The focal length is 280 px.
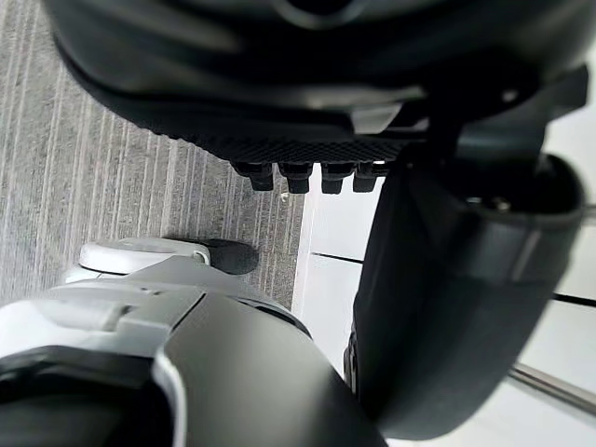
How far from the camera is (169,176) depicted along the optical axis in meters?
0.542

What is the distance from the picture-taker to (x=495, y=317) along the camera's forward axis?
45 millimetres

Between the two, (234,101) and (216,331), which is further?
(216,331)

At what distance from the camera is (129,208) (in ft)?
1.730

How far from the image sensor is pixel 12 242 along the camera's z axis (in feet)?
1.578

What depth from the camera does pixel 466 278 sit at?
4.3 cm

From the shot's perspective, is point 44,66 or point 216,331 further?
point 44,66

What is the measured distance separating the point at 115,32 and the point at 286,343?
0.078 metres

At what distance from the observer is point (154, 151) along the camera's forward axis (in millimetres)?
534

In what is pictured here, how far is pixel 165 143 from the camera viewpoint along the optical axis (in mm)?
538

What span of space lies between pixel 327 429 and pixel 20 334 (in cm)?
9.2

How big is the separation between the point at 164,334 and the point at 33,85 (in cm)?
67.5

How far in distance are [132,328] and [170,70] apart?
0.069 meters

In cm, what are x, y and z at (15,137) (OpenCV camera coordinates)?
(-52.3, -17.8, 47.5)

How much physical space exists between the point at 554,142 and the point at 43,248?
0.703 meters

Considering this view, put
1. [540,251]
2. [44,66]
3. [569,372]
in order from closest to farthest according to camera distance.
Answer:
[540,251]
[569,372]
[44,66]

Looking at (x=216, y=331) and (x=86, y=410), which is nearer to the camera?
(x=86, y=410)

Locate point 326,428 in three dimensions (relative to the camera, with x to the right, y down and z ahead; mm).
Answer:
(3, 41, 59)

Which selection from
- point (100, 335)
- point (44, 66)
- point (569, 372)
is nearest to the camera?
point (100, 335)

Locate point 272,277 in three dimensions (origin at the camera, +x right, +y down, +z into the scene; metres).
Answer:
(-0.085, 0.085, 0.603)

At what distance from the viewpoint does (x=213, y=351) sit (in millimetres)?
66

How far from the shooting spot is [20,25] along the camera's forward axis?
46.7 centimetres

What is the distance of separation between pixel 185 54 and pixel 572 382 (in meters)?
0.169
